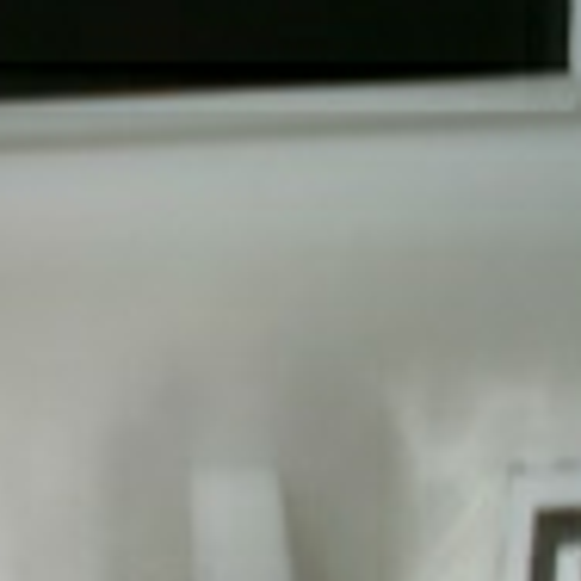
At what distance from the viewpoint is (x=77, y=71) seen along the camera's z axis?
133 millimetres

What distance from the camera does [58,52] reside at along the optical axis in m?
0.131

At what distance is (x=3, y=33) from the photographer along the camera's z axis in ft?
0.423

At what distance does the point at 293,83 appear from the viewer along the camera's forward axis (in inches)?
5.42

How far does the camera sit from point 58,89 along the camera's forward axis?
0.132 metres

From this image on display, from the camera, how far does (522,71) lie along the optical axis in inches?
5.60

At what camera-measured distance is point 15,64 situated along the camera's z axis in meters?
0.131
